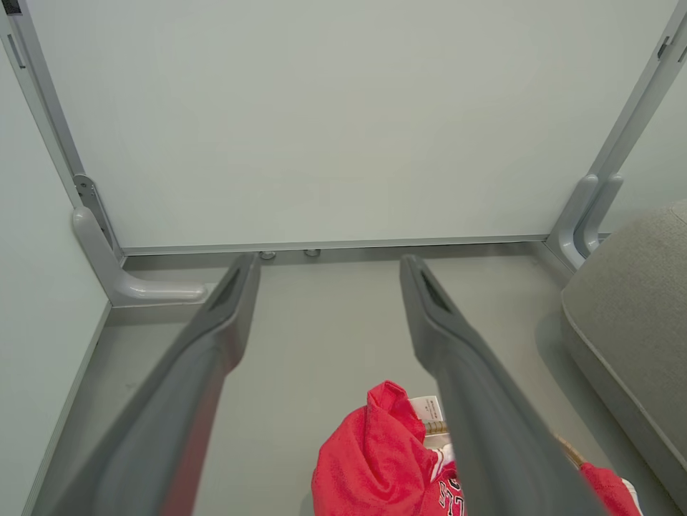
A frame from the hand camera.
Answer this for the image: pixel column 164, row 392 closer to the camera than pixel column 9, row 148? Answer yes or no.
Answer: Yes
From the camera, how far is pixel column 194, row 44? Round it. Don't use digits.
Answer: Seventeen inches
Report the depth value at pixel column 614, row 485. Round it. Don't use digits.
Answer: Fourteen inches
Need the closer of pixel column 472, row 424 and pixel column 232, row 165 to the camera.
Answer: Pixel column 472, row 424
